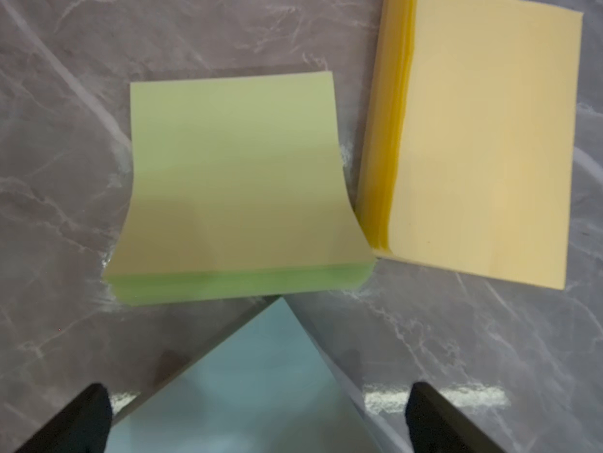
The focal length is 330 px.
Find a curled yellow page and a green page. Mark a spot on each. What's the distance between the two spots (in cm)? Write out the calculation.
Curled yellow page: pixel (476, 188), depth ~ 11.6 cm
Green page: pixel (246, 171), depth ~ 11.9 cm
Gap in the image plane ~ 8.2 cm
Depth gap = 11.9 - 11.6 = 0.3 cm
Distance = sqrt(gap in the image plane**2 + depth gap**2) = sqrt(8.2**2 + 0.3**2) = 8.2 cm
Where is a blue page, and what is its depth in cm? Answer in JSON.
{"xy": [249, 436], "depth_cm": 10.8}
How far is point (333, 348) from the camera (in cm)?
12.2
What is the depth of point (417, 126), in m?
0.11
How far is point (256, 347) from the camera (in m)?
0.11
